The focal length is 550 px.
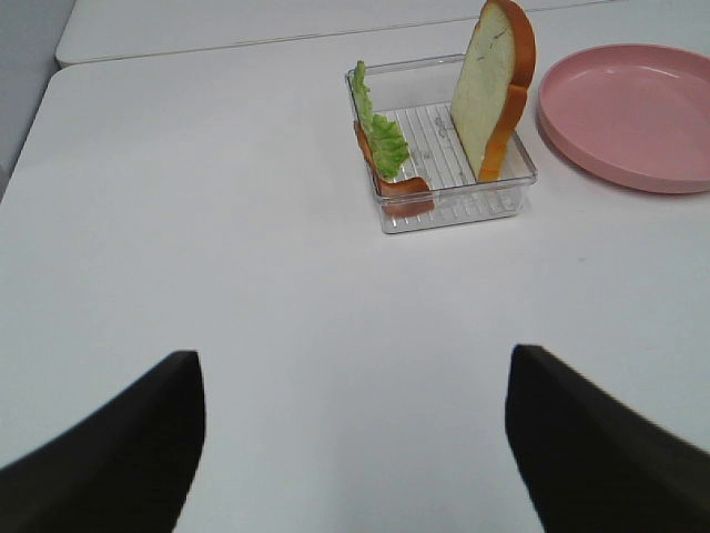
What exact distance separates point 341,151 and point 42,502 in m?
0.498

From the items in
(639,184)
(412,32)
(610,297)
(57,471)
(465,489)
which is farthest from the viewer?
(412,32)

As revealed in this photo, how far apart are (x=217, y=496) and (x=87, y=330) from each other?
0.563 ft

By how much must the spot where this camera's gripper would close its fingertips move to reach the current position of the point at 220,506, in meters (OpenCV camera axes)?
(-0.080, 0.128, 0.213)

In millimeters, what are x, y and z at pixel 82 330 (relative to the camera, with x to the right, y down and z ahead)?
(-207, 67, 422)

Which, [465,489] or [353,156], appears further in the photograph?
[353,156]

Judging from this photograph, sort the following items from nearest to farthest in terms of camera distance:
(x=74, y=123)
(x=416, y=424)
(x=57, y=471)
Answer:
(x=57, y=471), (x=416, y=424), (x=74, y=123)

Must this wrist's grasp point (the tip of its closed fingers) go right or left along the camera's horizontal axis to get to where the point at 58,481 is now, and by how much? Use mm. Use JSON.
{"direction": "left", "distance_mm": 38}

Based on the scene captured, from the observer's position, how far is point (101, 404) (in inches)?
15.03

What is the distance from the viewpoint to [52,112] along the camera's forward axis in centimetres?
61.1

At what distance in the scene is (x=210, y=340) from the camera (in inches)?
16.20

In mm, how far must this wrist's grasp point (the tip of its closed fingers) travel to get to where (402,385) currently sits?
270

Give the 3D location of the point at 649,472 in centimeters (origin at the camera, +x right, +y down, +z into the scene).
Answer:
(3.8, 3.0, 7.2)

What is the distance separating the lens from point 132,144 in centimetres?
56.8

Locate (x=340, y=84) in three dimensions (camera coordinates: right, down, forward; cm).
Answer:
(-1.5, -17.9, 62.3)

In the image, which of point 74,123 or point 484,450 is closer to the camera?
point 484,450

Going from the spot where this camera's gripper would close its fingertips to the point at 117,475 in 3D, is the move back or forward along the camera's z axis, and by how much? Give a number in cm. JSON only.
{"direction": "back", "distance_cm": 4.1}

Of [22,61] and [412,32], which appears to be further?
[412,32]

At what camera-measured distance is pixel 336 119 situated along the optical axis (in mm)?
583

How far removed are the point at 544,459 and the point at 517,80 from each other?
1.247 ft

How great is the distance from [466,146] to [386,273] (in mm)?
167

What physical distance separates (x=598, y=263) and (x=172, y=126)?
0.438m

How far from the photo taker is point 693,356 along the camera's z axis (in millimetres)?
385

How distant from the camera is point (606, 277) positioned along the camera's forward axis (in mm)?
434

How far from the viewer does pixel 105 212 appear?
505 millimetres

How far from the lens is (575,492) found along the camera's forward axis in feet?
0.298

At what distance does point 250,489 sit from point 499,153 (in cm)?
32.8
